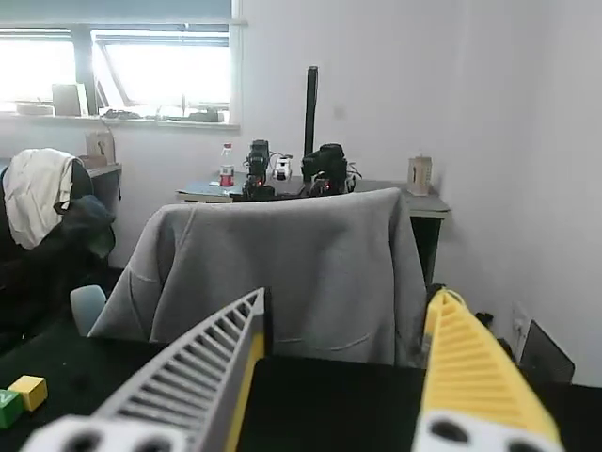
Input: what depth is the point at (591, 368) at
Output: 1.217 m.
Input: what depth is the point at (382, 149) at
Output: 2.052 m.
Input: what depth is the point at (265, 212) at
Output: 0.609 m.
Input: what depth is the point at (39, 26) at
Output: 2.029 m.
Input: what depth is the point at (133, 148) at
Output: 2.169 m.
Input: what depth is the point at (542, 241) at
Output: 1.586 m.
